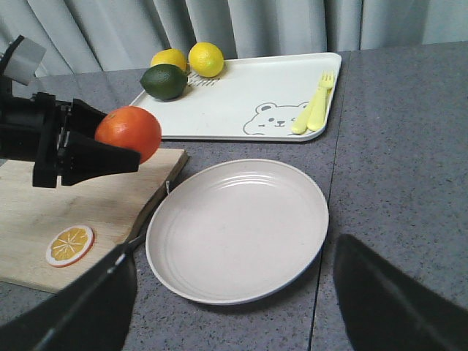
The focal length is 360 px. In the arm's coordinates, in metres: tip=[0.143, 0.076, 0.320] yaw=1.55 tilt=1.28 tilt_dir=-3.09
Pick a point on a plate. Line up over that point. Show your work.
Plate: pixel (241, 228)
Spot straight below the gripper: below the image
Error right in the image: about -0.047 m
Error up in the image: about 0.204 m
Image right, in the arm's axes = (cos(yaw), sin(yaw)) = (cos(1.55), sin(1.55)) = (0.021, 1.000)
Image up, in the arm's axes = (-sin(yaw), cos(yaw)) = (-1.000, 0.021)
Move = error right * image right + error up * image up = -0.047 * (0.021, 1.000) + 0.204 * (-1.000, 0.021) = (-0.205, -0.043) m
Goal = tip + move = (0.143, 0.076) + (-0.205, -0.043) = (-0.062, 0.033) m
Length of the move = sqrt((-0.205)^2 + (-0.043)^2) = 0.209 m
Lined up to begin with (within 0.02 m)? 0.209 >= 0.02, so no
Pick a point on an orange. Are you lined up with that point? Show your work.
Orange: pixel (129, 127)
Spot straight below the gripper: below the image
Error right in the image: about -0.131 m
Error up in the image: about 0.247 m
Image right, in the arm's axes = (cos(yaw), sin(yaw)) = (cos(1.55), sin(1.55)) = (0.021, 1.000)
Image up, in the arm's axes = (-sin(yaw), cos(yaw)) = (-1.000, 0.021)
Move = error right * image right + error up * image up = -0.131 * (0.021, 1.000) + 0.247 * (-1.000, 0.021) = (-0.250, -0.126) m
Goal = tip + move = (0.143, 0.076) + (-0.250, -0.126) = (-0.107, -0.050) m
Length of the move = sqrt((-0.250)^2 + (-0.126)^2) = 0.280 m
Lined up (within 0.02 m)? 0.280 >= 0.02, so no
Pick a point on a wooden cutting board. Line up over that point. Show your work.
Wooden cutting board: pixel (114, 204)
Spot straight below the gripper: below the image
Error right in the image: about -0.210 m
Error up in the image: about 0.267 m
Image right, in the arm's axes = (cos(yaw), sin(yaw)) = (cos(1.55), sin(1.55)) = (0.021, 1.000)
Image up, in the arm's axes = (-sin(yaw), cos(yaw)) = (-1.000, 0.021)
Move = error right * image right + error up * image up = -0.210 * (0.021, 1.000) + 0.267 * (-1.000, 0.021) = (-0.271, -0.204) m
Goal = tip + move = (0.143, 0.076) + (-0.271, -0.204) = (-0.128, -0.128) m
Length of the move = sqrt((-0.271)^2 + (-0.204)^2) = 0.339 m
Lined up to begin with (within 0.02 m)? 0.339 >= 0.02, so no
